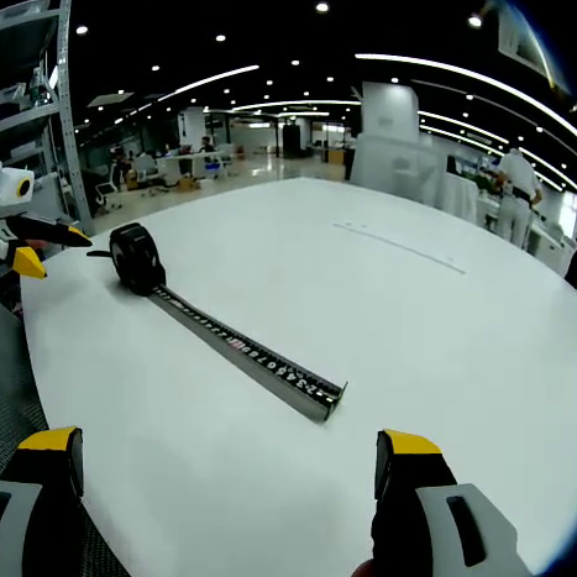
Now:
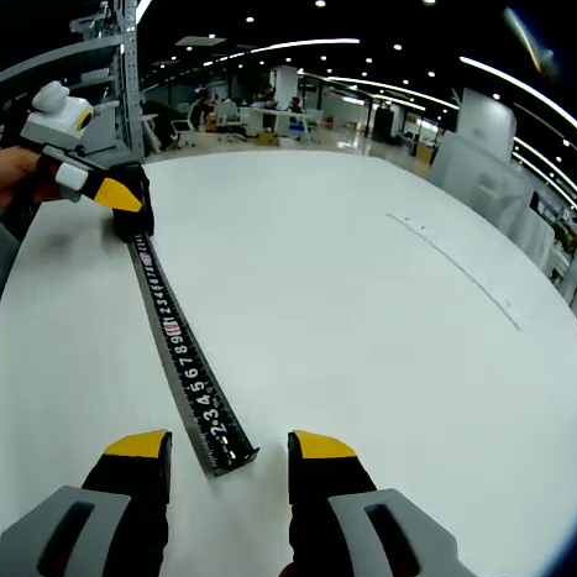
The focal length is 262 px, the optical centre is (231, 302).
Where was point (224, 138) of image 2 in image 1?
[147, 194]
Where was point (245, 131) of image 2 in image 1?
[165, 182]
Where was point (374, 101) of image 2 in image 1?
[280, 120]
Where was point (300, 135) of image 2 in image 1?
[217, 172]
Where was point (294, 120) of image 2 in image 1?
[209, 159]
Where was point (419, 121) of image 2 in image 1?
[325, 127]
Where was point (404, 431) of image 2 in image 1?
[412, 354]
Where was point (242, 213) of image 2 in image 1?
[226, 252]
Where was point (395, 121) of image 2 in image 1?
[303, 134]
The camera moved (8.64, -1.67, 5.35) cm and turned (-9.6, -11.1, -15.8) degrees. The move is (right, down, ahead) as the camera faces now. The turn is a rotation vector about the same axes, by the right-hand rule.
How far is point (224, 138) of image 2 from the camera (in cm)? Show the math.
In image 1: (147, 194)
Lens distortion: too large to triangulate
Depth ≈ 401.2 cm
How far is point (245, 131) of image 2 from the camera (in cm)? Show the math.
In image 1: (165, 182)
Lens distortion: too large to triangulate
Depth ≈ 401.7 cm
